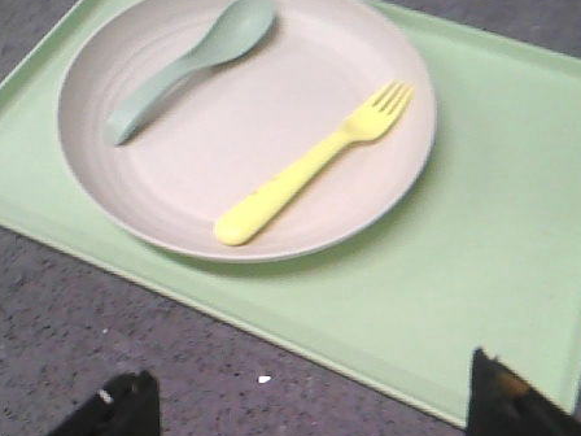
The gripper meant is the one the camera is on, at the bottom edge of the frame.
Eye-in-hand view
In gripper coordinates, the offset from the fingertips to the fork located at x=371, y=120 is 4.2 cm right, 0.1 cm up and 30.5 cm forward.
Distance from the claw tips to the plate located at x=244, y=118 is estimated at 31.7 cm.
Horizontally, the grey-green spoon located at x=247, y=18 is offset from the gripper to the left.
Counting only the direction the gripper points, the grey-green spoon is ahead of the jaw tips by 37.7 cm.
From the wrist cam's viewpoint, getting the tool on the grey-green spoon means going up.
